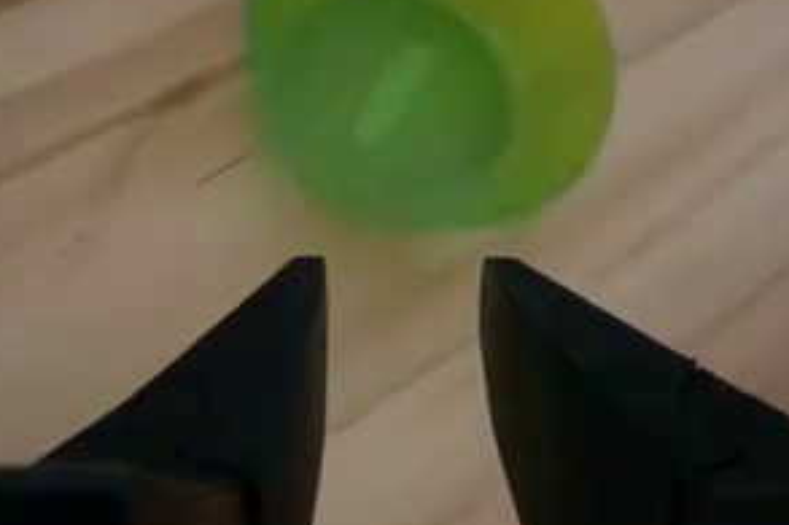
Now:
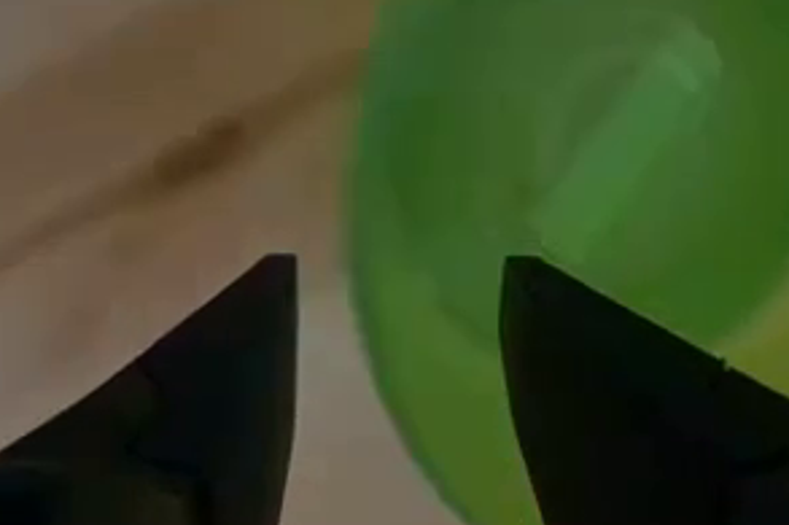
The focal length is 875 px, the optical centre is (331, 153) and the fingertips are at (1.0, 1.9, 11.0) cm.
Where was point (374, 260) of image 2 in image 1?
[275, 142]
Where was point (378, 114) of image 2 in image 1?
[262, 80]
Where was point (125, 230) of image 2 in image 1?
[138, 128]
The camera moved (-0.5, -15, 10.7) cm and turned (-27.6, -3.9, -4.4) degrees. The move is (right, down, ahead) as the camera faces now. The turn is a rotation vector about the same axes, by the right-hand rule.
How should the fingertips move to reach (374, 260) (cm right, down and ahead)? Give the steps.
Same point in image 1: (275, 142)
Lens distortion: small
With the camera's turn undone = (275, 142) rotated by (27.6, 3.9, 4.4) degrees = (351, -320)
Parallax in y = -320 - 260 = -580 px
Pixels from centre = -320 - 153 = -473 px
Depth = (focal length × move down - pixels from centre × move ahead) / parallax = (875 × (-15) - (-473) × 10.7) / (-580) = (-13125 - (-5061.1)) / (-580) = -8063.9 / (-580) = 13.9 cm
Right of the camera = (x - centre x) × depth / focal length = (374 - 331) × 13.9 / 875 = 0.7 cm
Down from the camera = (y - centre y) × depth / focal length = (260 - 153) × 13.9 / 875 = 1.7 cm
Offset = (right, down, depth) - fingertips = (0.7, 1.7, 13.9) - (1.0, 1.9, 11.0) = (-0.3, -0.2, 2.9) cm
If I closed now, would that point be between the fingertips? no
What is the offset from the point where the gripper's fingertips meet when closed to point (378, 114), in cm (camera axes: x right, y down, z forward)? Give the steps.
Same point in image 1: (262, 80)
Lens distortion: small
With the camera's turn undone = (262, 80) rotated by (27.6, 3.9, 4.4) degrees = (341, -404)
Parallax in y = -404 - 114 = -518 px
Pixels from centre = -404 - 153 = -557 px
Depth = (focal length × move down - pixels from centre × move ahead) / parallax = (875 × (-15) - (-557) × 10.7) / (-518) = (-13125 - (-5959.9)) / (-518) = -7165.1 / (-518) = 13.8 cm
Right of the camera = (x - centre x) × depth / focal length = (378 - 331) × 13.8 / 875 = 0.7 cm
Down from the camera = (y - centre y) × depth / focal length = (114 - 153) × 13.8 / 875 = -0.6 cm
Offset = (right, down, depth) - fingertips = (0.7, -0.6, 13.8) - (1.0, 1.9, 11.0) = (-0.3, -2.5, 2.8) cm
If I closed now, would that point be between the fingertips? no
